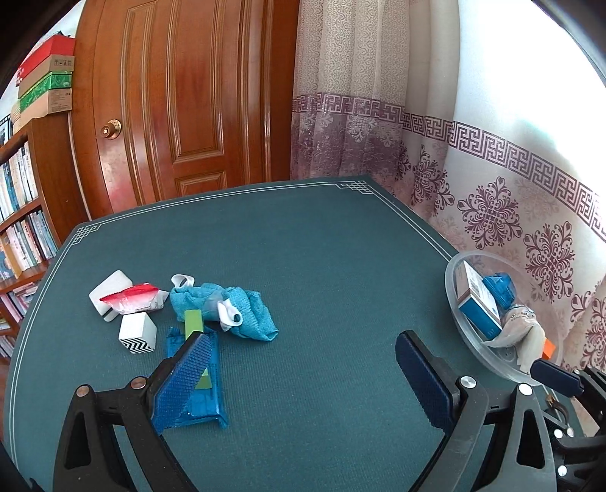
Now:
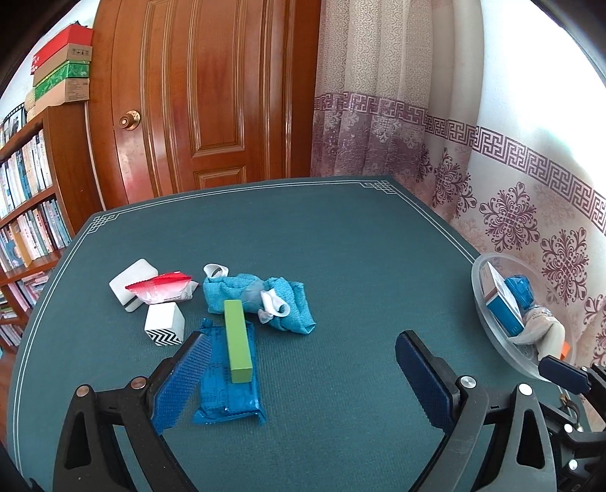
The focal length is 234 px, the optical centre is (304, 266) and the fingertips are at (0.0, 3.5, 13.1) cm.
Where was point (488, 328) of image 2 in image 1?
[461, 331]
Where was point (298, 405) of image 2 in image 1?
[259, 411]
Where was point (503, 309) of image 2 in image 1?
[477, 311]
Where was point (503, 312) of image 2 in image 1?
[478, 314]
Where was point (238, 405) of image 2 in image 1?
[199, 410]
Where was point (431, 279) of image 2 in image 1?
[403, 281]
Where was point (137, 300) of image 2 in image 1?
[113, 311]
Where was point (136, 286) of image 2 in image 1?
[110, 298]
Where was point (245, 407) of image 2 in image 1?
[207, 412]
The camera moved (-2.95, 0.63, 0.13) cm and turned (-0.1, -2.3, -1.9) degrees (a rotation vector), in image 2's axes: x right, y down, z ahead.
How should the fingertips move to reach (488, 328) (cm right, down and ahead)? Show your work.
Same point in image 1: (461, 331)
Lens distortion: too large to triangulate
Depth: about 18.9 cm
Right of the camera: about 19.9 cm
Down from the camera: about 6.7 cm
Offset = (right, down, depth) - fingertips = (19.9, 6.7, 18.9) - (0.0, 3.5, 13.1) = (19.9, 3.2, 5.8) cm
Between the fingers? no
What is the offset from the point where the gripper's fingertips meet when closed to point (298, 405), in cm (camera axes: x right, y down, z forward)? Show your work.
Same point in image 1: (259, 411)
Lens distortion: too large to triangulate
Depth: about 16.4 cm
Right of the camera: about -0.5 cm
Down from the camera: about 11.2 cm
Offset = (right, down, depth) - fingertips = (-0.5, 11.2, 16.4) - (0.0, 3.5, 13.1) = (-0.5, 7.7, 3.3) cm
Between the fingers? no
